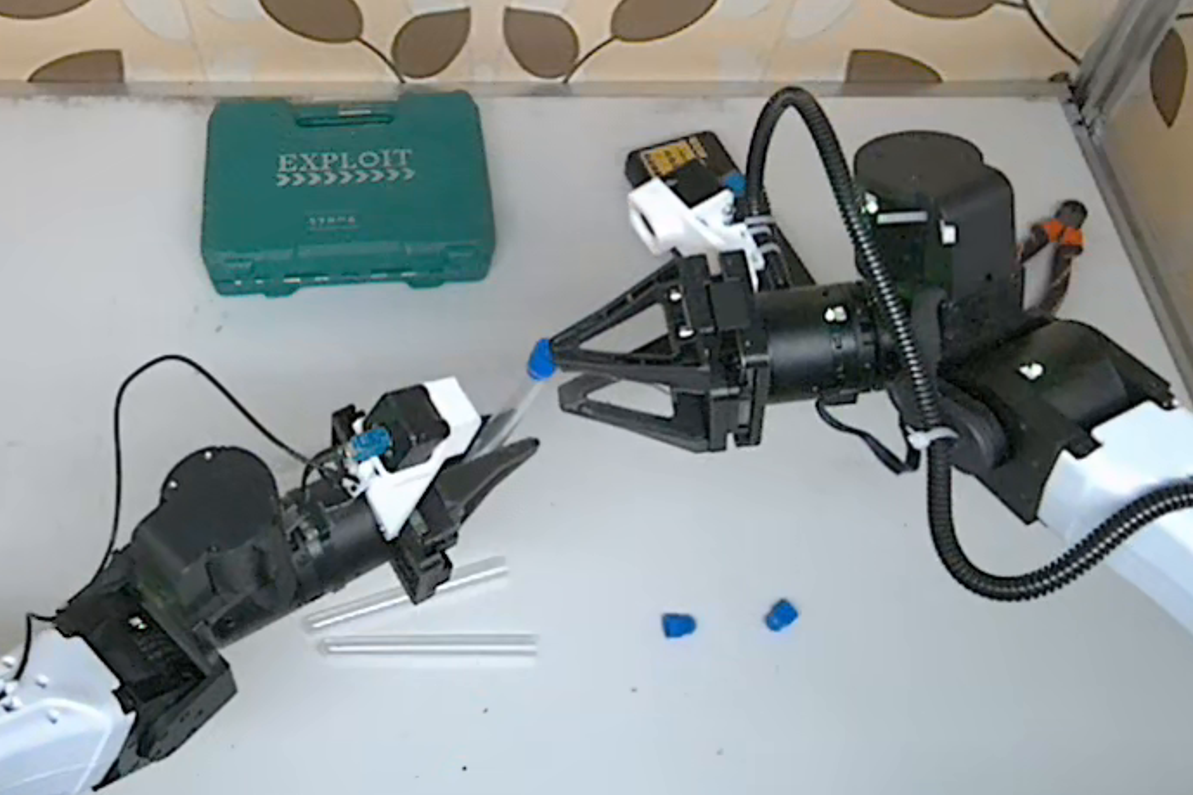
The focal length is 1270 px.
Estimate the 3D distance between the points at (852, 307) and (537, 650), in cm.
39.2
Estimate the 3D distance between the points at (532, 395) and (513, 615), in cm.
29.8
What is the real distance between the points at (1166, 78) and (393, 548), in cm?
91.4
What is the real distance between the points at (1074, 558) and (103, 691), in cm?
42.1
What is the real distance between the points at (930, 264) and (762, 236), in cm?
11.7
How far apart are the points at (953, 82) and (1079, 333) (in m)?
0.75
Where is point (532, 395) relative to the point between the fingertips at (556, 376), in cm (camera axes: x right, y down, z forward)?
-1.2, 1.1, 0.9
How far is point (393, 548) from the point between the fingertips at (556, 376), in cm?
12.7
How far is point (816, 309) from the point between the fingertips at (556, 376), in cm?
13.4
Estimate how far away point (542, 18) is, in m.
1.20
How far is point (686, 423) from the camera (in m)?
0.66
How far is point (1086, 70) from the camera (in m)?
1.23
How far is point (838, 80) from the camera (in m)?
1.26
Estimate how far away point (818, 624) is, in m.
0.90
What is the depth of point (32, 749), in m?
0.55
